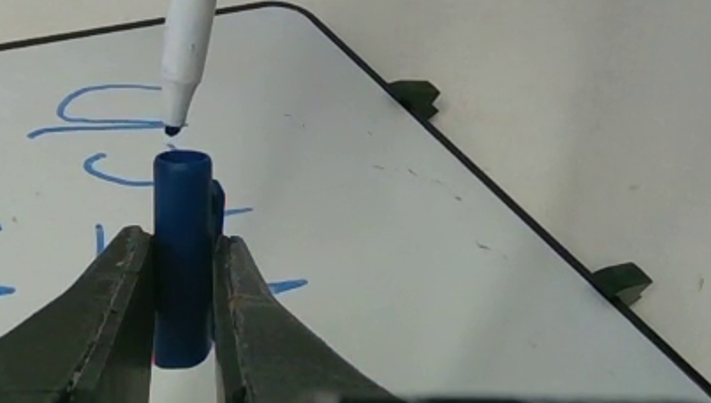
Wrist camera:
depth of the spot at pixel (377, 113)
A rough figure will do.
Close to 17 inches.

Can you tell if the spot at pixel (351, 27) is closer to the camera than the spot at pixel (106, 351)?
No.

Depth estimate for the spot at pixel (696, 122), please. A rough figure will do.
It's 17 inches away.

Is it the case that the spot at pixel (363, 333) lies farther from the camera than the spot at pixel (178, 169)?
Yes.

What's the camera depth reading for the spot at pixel (171, 271)? A rough figure will do.
I'd estimate 6 inches.

Estimate the distance that separates the spot at pixel (106, 351) and the spot at pixel (377, 113). A rough figure will do.
Best guess: 14 inches.

